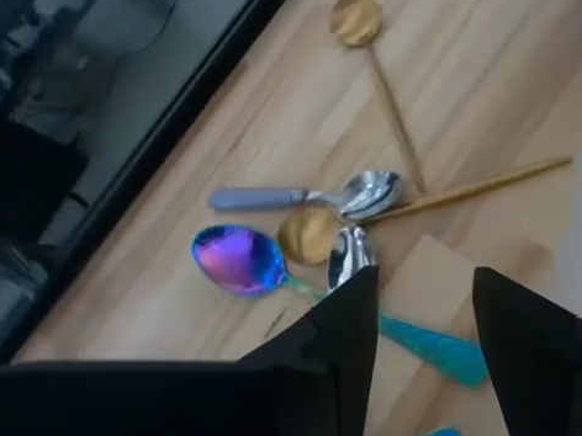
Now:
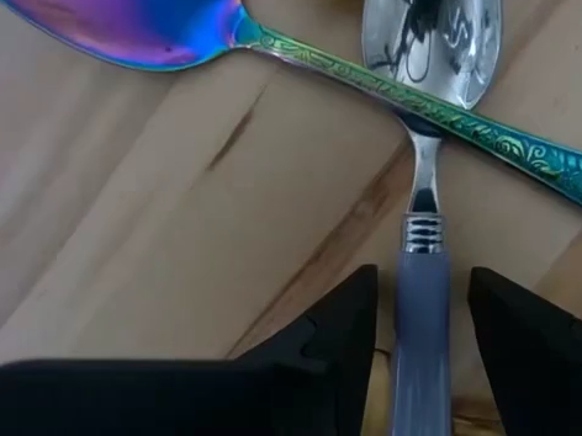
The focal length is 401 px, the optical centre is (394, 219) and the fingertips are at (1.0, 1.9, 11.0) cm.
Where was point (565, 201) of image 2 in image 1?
[409, 350]
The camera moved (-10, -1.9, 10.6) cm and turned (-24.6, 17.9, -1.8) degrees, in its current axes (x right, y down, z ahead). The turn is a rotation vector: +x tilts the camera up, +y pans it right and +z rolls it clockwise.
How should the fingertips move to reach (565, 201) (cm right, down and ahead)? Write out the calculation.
Match in image 1: (409, 350)
Lens distortion: small
With the camera's turn undone = (409, 350) rotated by (24.6, -17.9, 1.8) degrees = (280, 172)
Shift in x = 280 - 565 = -285 px
Pixels from centre = 280 - 394 = -114 px
Depth = (focal length * move right - pixels from centre * move ahead) / shift = (401 * (-10) - (-114) * 10.6) / (-285) = (-4010 - (-1208.4)) / (-285) = -2801.6 / (-285) = 9.8 cm
Right of the camera = (x - centre x) * depth / focal length = (565 - 394) * 9.8 / 401 = 4.2 cm
Down from the camera = (y - centre y) * depth / focal length = (201 - 219) * 9.8 / 401 = -0.4 cm
From the fingertips = (right, down, depth) - fingertips = (4.2, -0.4, 9.8) - (1.0, 1.9, 11.0) = (3.2, -2.3, -1.2) cm
Would the fingertips close on that exact spot? no
